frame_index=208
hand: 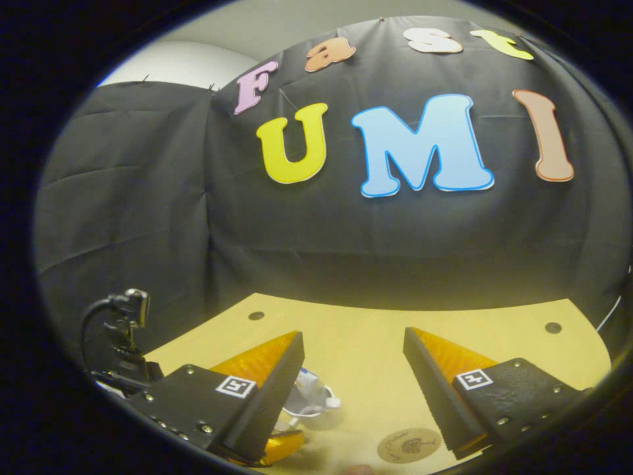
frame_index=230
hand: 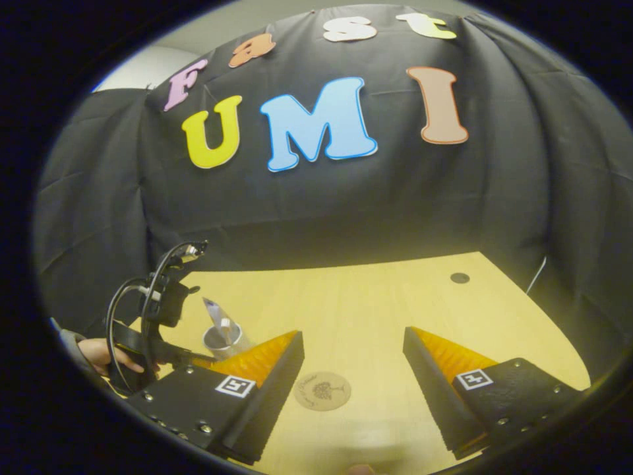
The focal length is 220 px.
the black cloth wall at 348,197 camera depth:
61.7 centimetres
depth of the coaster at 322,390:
23.6 centimetres
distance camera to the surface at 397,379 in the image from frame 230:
23.3 centimetres
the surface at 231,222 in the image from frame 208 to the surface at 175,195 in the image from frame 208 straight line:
35.1 centimetres
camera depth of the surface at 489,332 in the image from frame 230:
25.4 centimetres
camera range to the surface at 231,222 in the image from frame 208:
95.1 centimetres
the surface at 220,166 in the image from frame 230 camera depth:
72.0 centimetres
